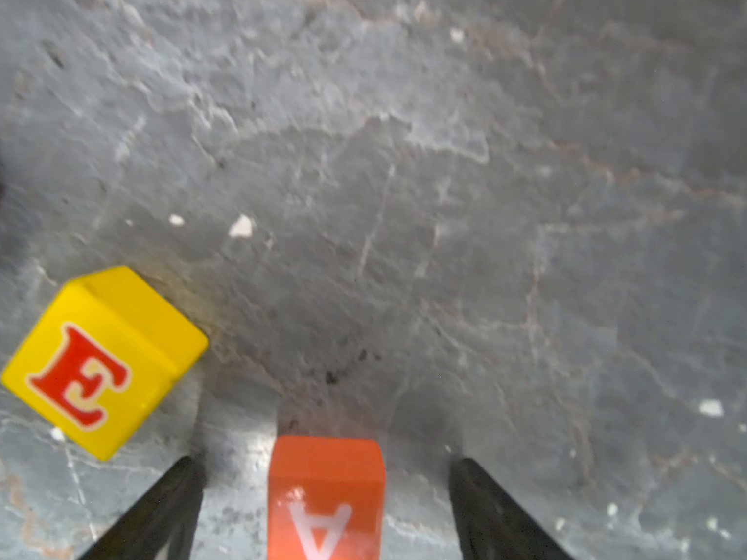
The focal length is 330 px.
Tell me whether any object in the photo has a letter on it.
Yes, there are letters.

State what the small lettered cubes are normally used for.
They are normally used as toys for stacking, spelling or learning letters.

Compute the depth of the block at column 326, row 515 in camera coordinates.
about 7.6 centimetres

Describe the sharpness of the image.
Somewhat soft and blurry.

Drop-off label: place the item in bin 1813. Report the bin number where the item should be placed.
The item should be placed in bin 1813.

